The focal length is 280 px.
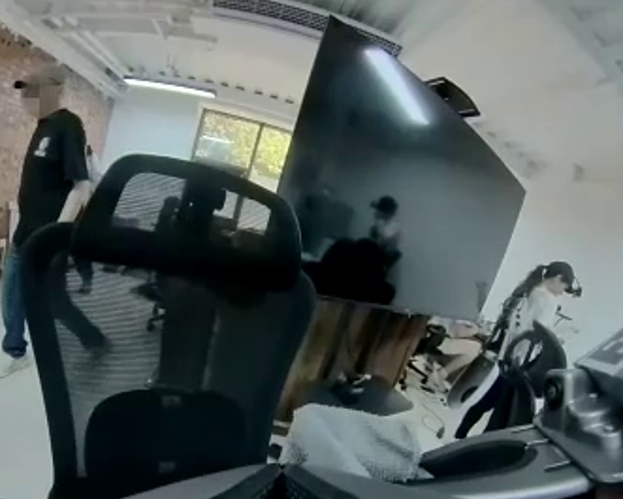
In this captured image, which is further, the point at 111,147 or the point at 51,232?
the point at 111,147

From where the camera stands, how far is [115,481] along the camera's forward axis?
33.2 cm

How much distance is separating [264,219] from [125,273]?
23.8 centimetres

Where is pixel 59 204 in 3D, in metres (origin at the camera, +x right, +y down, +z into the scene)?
(-1.151, -0.269, 1.058)

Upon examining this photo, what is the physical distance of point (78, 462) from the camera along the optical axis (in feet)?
0.990

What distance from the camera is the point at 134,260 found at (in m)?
0.389

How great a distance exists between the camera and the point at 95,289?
0.354 meters

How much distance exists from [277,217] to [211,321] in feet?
0.686

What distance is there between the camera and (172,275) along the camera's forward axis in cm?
42.9

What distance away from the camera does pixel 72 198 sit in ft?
3.612

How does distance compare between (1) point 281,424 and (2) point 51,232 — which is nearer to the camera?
(2) point 51,232

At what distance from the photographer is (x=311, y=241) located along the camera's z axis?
846mm

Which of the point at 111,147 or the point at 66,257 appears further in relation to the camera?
the point at 111,147

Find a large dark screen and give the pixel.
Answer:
(399,194)

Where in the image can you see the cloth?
(356,441)

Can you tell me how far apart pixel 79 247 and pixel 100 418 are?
28.2 centimetres

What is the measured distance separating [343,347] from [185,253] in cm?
100.4

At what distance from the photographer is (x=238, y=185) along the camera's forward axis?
0.456 metres

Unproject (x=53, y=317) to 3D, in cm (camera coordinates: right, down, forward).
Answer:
(-37.2, 8.0, 30.9)
